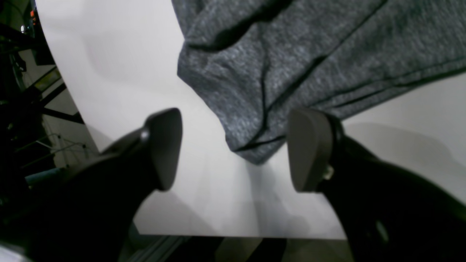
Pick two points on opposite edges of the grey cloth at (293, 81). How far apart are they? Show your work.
True size: about 17.8 cm
Edges: (185, 81), (419, 81)
Apparent size = 419 - 185 = 234 px
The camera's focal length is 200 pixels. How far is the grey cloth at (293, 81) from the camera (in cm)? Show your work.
Distance from the camera = focal length * true size / apparent size = 200 * 17.8 / 234 = 15.2 cm
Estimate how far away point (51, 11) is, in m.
0.278
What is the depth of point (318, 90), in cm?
13.8
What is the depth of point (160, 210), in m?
0.298
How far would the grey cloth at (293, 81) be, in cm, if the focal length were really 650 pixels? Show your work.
Distance from the camera = focal length * true size / apparent size = 650 * 17.8 / 234 = 49.4 cm
